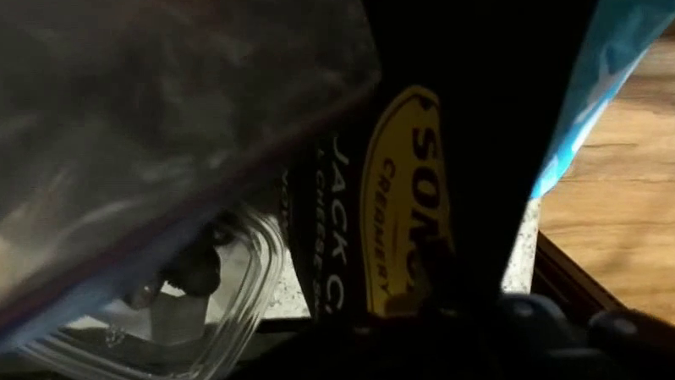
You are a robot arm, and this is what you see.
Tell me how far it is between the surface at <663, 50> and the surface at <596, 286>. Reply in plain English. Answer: Approximately 1.00 m.
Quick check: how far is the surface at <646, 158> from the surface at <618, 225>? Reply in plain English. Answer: Estimated: 0.17 m.
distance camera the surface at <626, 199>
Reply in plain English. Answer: Approximately 1.45 m.
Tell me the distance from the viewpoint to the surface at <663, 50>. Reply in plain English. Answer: About 1.34 m.
